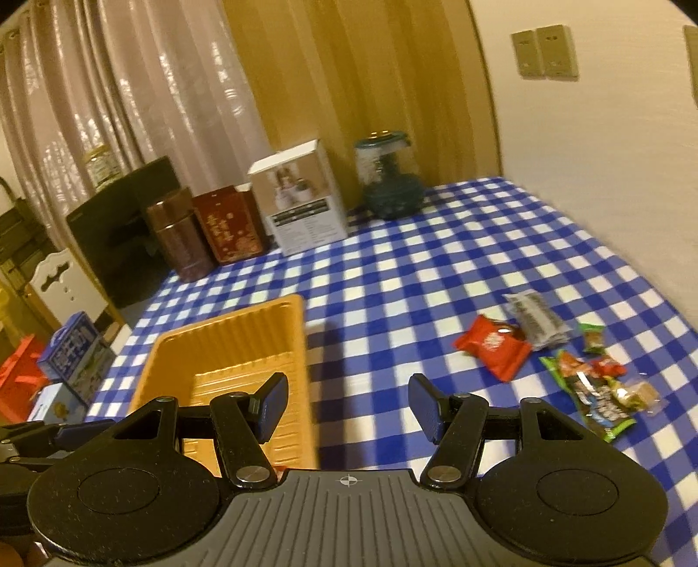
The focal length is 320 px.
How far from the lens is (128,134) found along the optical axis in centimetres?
120.7

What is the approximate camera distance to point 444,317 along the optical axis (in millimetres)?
376

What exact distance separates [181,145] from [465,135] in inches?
53.17

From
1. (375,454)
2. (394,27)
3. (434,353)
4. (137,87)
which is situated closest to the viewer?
(375,454)

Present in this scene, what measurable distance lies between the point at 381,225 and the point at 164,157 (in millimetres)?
813

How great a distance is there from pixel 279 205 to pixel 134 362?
1.266ft

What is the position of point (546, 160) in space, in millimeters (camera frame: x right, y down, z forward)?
(366, -261, 477)

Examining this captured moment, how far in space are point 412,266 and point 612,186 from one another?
0.336 meters

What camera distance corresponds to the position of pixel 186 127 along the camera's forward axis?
1.271 m

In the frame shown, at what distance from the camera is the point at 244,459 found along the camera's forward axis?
0.062 m

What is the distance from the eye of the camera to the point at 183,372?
1.296 feet

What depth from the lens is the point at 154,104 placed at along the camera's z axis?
46.56 inches

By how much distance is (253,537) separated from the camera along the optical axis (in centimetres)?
4.0

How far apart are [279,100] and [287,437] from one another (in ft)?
2.023

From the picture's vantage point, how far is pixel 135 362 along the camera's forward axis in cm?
47.2

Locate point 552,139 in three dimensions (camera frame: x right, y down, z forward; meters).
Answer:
(0.356, -0.282, 0.432)

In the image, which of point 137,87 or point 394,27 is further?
point 137,87

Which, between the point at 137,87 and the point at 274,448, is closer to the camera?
the point at 274,448

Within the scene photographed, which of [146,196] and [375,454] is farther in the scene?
[146,196]

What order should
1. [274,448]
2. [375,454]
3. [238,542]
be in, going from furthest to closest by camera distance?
[274,448], [375,454], [238,542]

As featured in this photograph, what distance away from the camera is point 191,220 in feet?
2.019

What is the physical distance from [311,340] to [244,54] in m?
0.587

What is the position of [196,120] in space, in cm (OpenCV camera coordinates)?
(-71.7, -86.8, 126.4)
